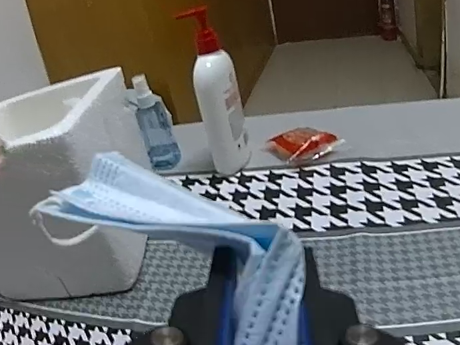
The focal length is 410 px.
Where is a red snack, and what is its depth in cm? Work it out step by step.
Pixel: (303, 143)
Edge pixels: (271, 150), (337, 137)
Apparent size = √((337 - 271)² + (150 - 137)²) = 67 px
True size ≈ 8.4 cm
Distance from the camera = focal length × true size / apparent size = 410 × 8.4 / 67 = 51.4 cm
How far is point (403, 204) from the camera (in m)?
0.39
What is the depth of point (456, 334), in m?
0.25
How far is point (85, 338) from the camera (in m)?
0.30
